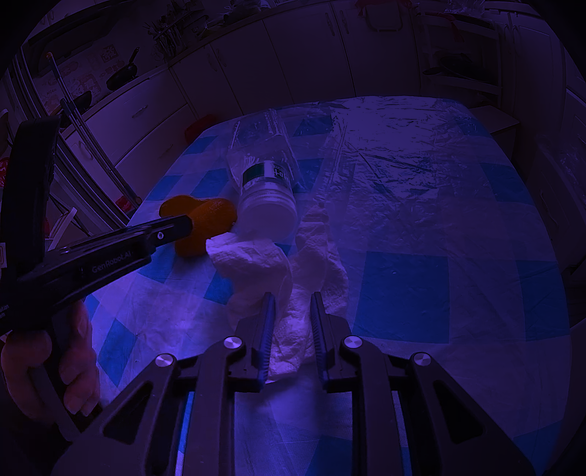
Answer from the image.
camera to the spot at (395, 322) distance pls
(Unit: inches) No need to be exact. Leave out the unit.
4
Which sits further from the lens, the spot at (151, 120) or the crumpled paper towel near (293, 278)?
spot at (151, 120)
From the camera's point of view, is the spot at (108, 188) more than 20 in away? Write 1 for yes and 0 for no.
1
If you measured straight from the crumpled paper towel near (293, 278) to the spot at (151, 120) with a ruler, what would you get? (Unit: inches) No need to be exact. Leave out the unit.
58
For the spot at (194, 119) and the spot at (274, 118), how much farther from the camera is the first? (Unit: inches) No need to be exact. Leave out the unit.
44
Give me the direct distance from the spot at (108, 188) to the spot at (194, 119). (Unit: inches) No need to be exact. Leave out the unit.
32
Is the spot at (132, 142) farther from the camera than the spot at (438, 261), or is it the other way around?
spot at (132, 142)
